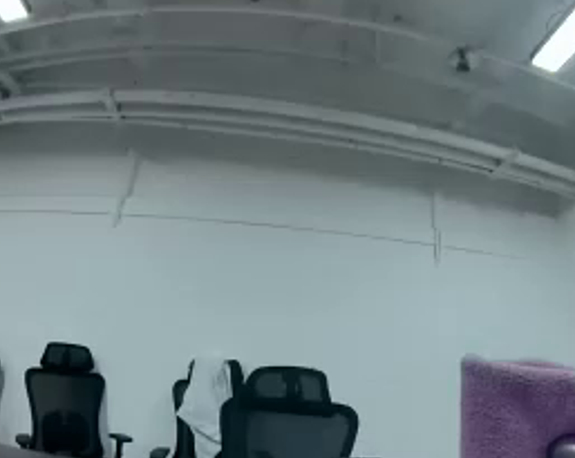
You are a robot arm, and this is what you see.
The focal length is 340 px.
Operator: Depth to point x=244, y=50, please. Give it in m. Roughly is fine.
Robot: 2.41m.
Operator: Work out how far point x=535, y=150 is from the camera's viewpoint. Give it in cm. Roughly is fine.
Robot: 241cm.
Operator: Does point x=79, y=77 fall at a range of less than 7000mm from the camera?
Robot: Yes.
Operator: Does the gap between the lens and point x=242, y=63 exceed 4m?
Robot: No.
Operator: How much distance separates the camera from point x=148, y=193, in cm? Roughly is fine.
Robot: 262cm.
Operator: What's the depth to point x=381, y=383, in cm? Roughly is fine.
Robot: 207cm.
